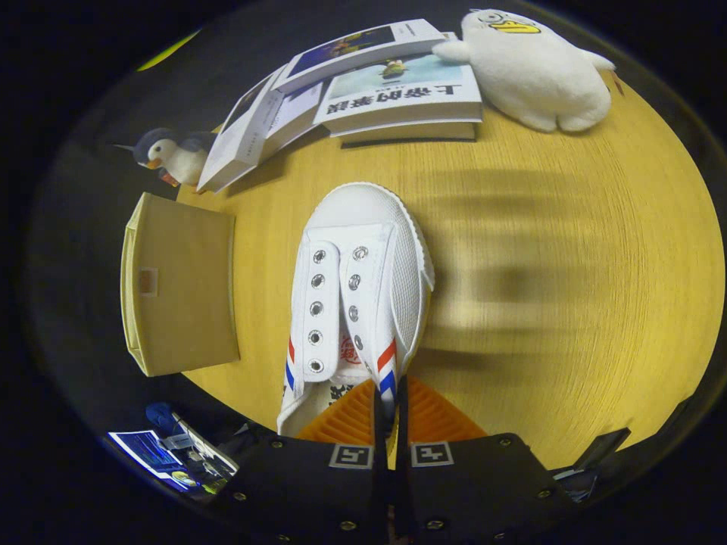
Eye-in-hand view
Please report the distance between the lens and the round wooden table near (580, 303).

6.1 in.

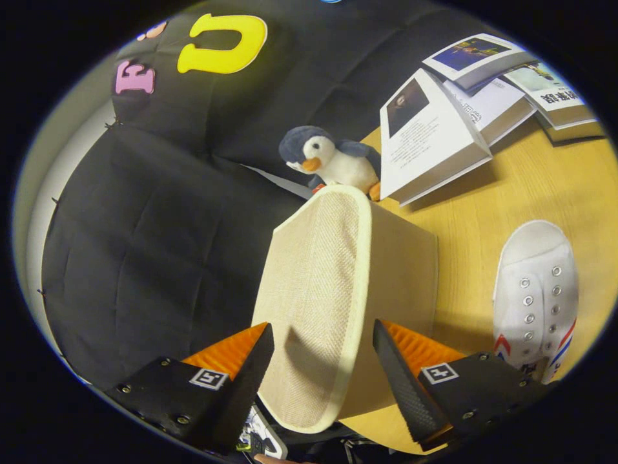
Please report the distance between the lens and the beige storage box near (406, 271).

7.3 in.

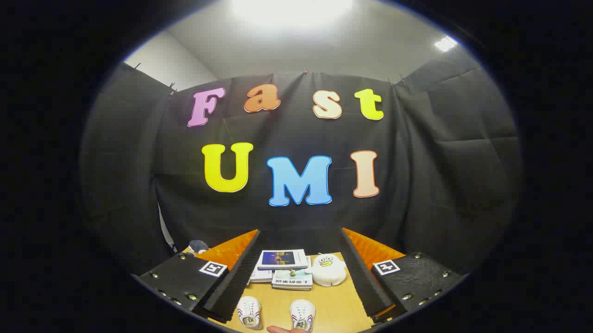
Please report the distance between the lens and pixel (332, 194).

34.0 in.

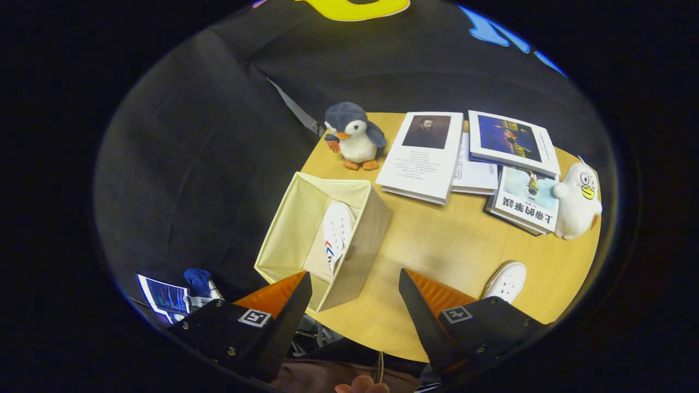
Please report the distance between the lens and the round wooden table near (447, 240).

14.0 in.

